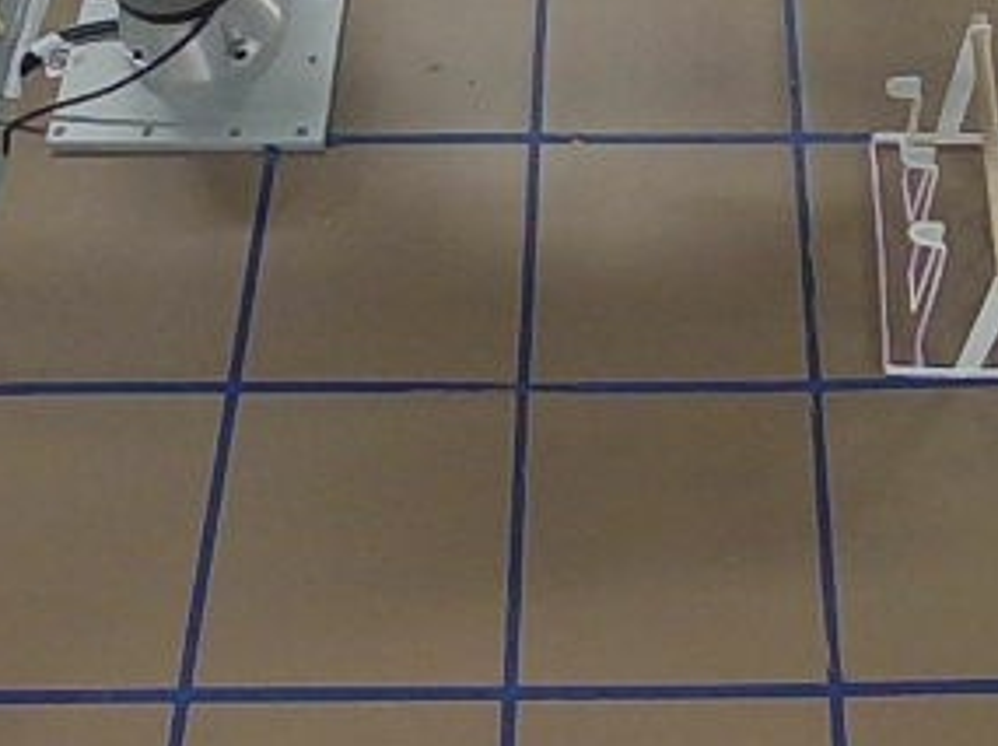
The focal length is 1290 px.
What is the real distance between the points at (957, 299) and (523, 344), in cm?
36.9
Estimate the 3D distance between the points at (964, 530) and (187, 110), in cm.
77.1
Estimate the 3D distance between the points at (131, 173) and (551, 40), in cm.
39.9
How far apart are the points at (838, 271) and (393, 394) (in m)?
0.388
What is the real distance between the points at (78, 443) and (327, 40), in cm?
42.0
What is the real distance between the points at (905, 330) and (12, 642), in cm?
73.2
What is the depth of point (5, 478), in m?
1.028
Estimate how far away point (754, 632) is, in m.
0.963
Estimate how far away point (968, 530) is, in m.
1.001
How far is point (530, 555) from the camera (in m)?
0.993
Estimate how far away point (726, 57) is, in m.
1.224
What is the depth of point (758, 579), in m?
0.984
